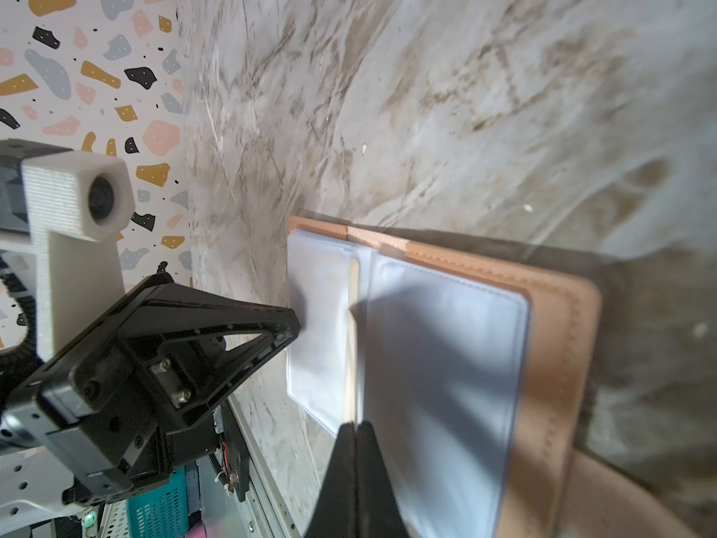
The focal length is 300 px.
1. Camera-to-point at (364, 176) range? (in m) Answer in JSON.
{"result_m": 0.136}
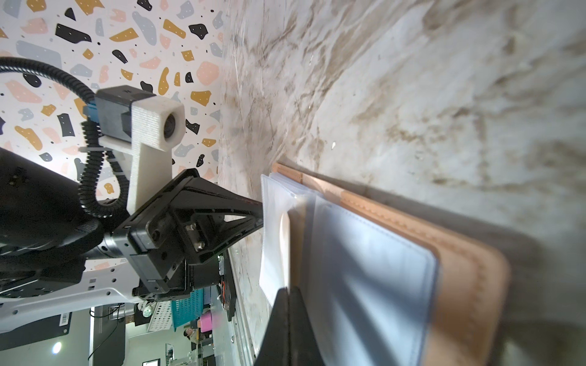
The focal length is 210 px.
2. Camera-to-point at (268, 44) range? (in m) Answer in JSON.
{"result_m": 0.204}
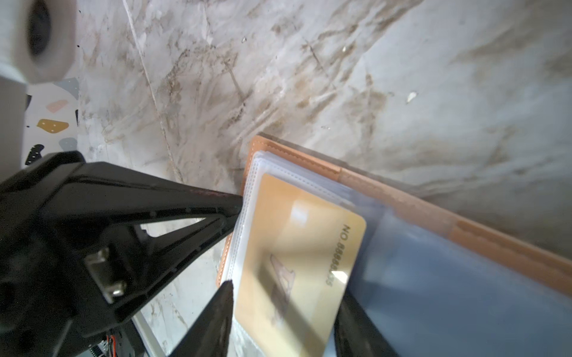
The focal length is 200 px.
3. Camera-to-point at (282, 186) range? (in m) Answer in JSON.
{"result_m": 0.099}
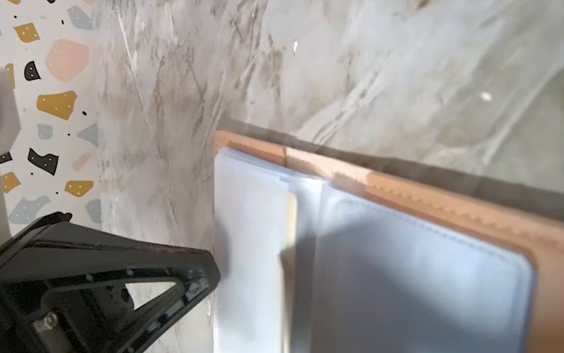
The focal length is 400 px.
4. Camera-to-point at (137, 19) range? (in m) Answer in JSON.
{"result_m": 0.344}
